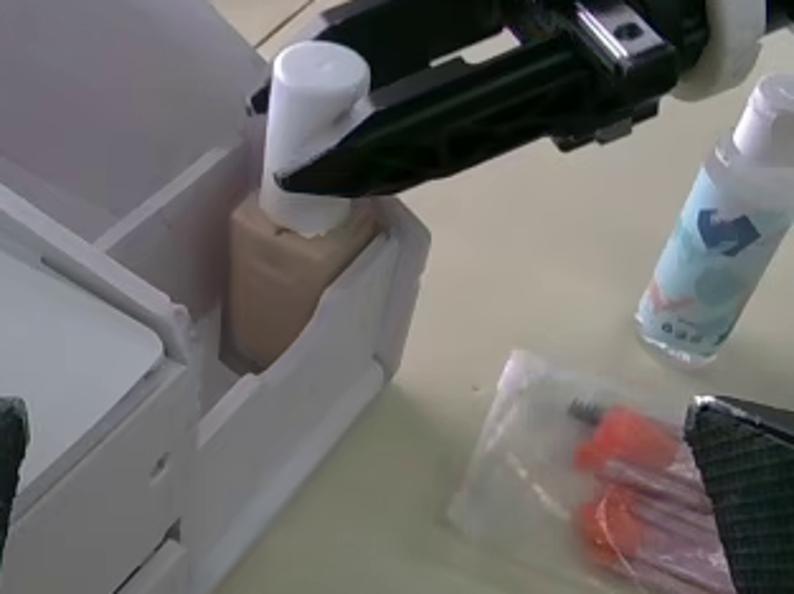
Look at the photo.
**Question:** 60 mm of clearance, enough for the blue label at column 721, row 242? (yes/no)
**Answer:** yes

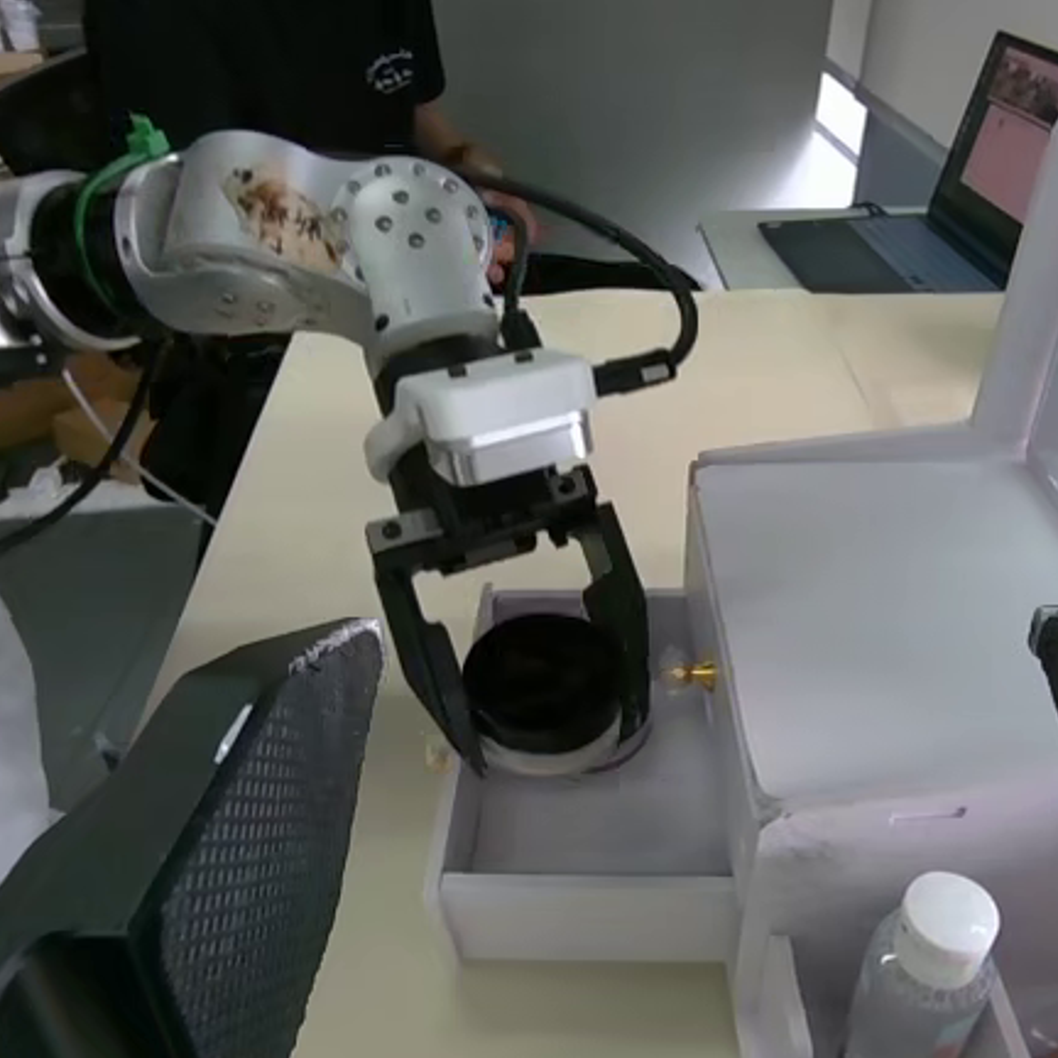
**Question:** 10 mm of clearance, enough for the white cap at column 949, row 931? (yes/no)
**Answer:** no

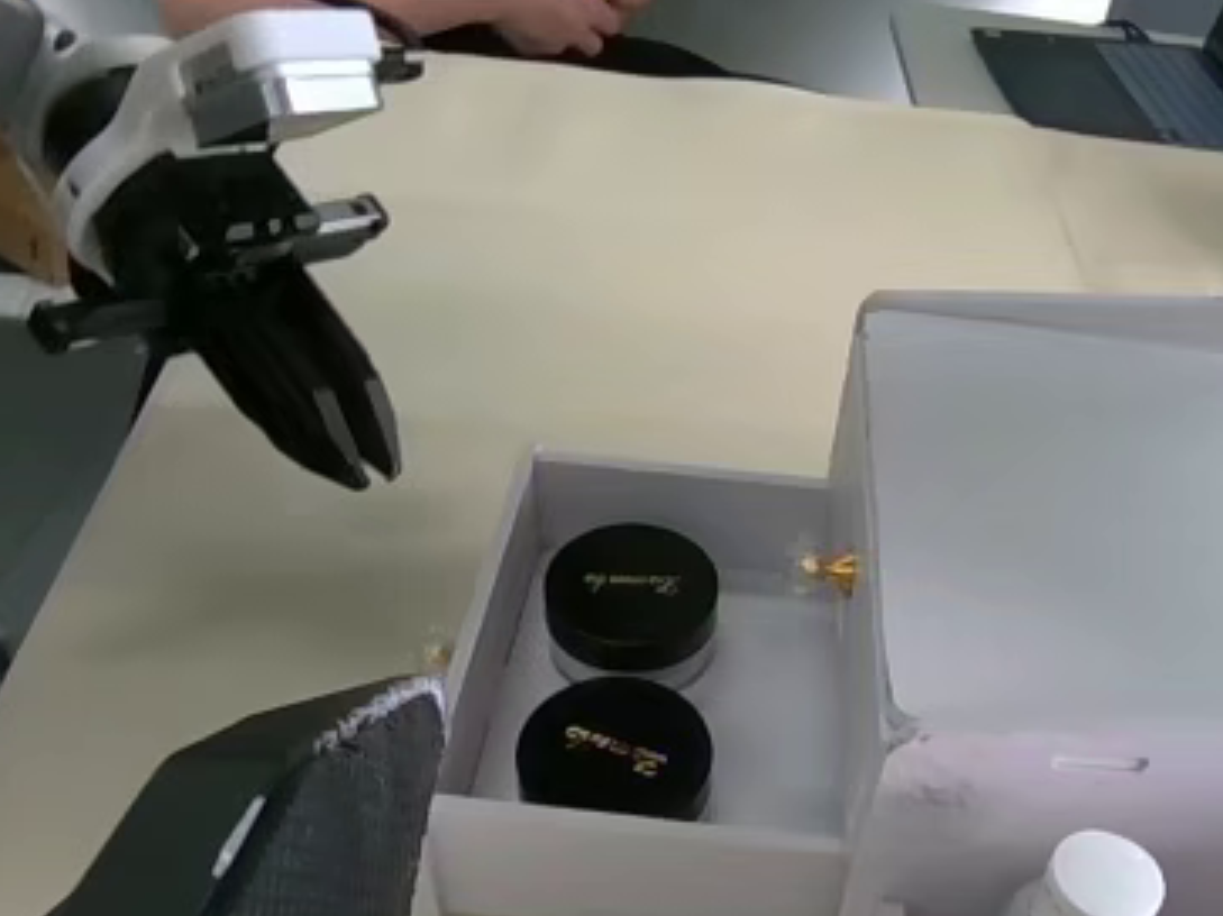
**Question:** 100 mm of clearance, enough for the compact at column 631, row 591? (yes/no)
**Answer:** yes

